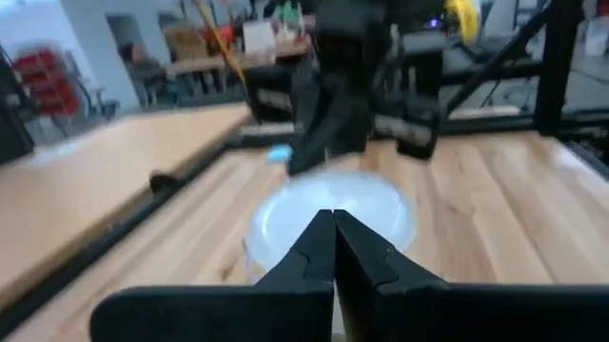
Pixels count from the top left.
[INFO] depth at the point at 285,325: 1.4 in
[INFO] the point at 413,77 vs the point at 470,187 nearer: The point at 470,187
[INFO] range to the point at 306,118: 10.5 in
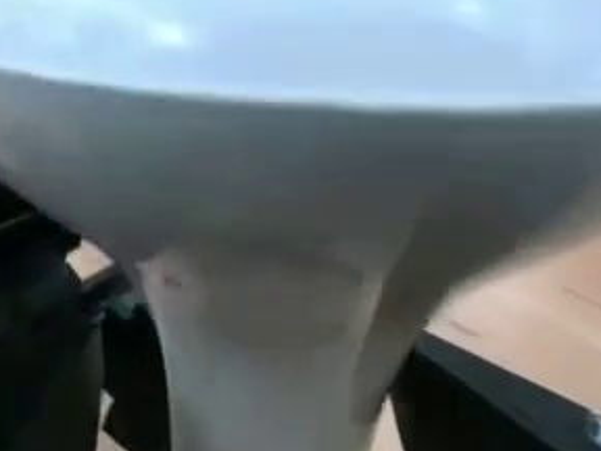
[INFO] depth at the point at 374,209: 2.4 in
[INFO] the point at 462,322 vs the point at 21,241 nearer: The point at 21,241
[INFO] range to the point at 585,429: 3.0 in
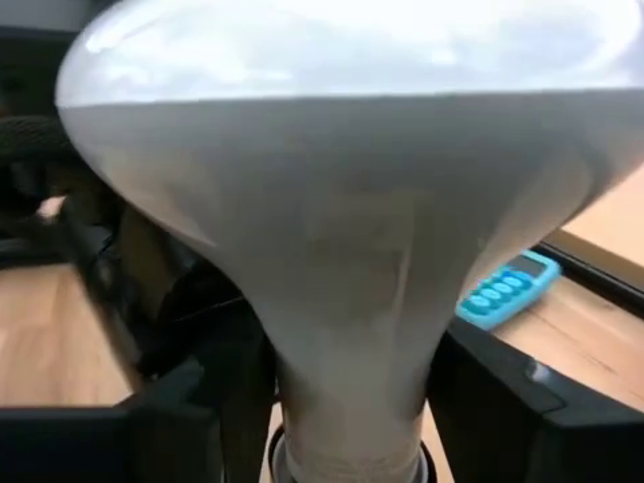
[INFO] depth at the point at 157,374: 5.4 in
[INFO] the point at 450,125 vs the point at 591,216 nearer: The point at 450,125
[INFO] range to the point at 146,337: 5.5 in
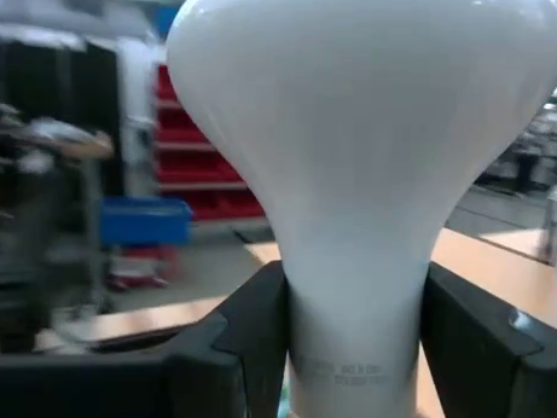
[INFO] depth at the point at 369,81: 2.6 in
[INFO] the point at 185,255 vs the point at 342,135 nearer: The point at 342,135
[INFO] range to the point at 427,163: 2.9 in
